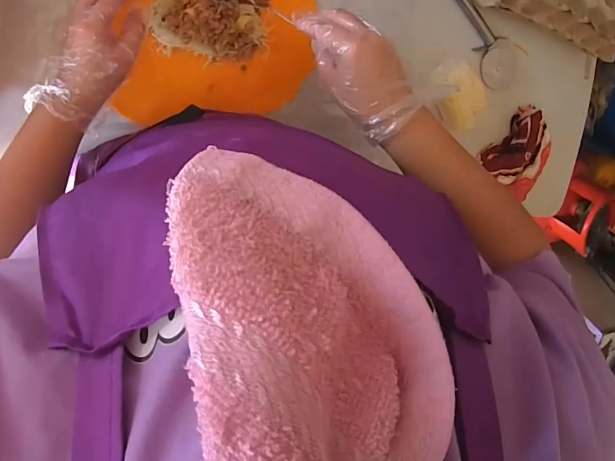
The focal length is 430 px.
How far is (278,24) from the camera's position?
1.500 feet

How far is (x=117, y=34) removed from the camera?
0.33 m

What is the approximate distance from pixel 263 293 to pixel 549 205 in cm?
75.3

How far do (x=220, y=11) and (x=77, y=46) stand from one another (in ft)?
0.50

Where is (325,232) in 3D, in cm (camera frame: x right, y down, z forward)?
(0.6, 0.1, 15.6)

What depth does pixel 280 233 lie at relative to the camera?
0.15m

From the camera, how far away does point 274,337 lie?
0.371 ft

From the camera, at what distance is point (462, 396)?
6.68 inches

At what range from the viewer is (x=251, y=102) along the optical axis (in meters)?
0.49

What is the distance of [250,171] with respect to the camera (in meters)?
0.17

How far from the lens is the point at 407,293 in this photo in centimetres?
14.7

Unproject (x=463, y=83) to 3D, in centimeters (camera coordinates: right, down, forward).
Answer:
(20.9, -18.2, 51.2)

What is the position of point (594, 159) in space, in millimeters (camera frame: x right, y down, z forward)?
(1145, -243, 1401)

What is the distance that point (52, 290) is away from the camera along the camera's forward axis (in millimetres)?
163
